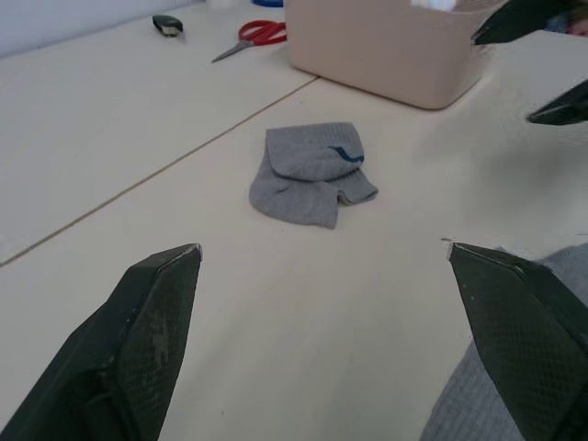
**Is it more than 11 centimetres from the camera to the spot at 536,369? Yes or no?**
no

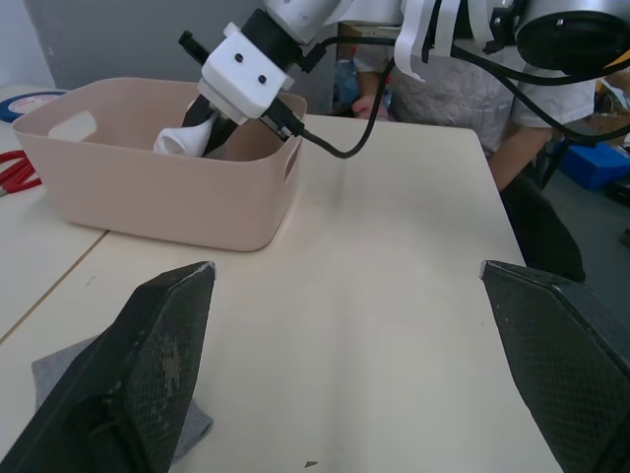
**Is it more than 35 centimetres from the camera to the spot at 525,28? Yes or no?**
no

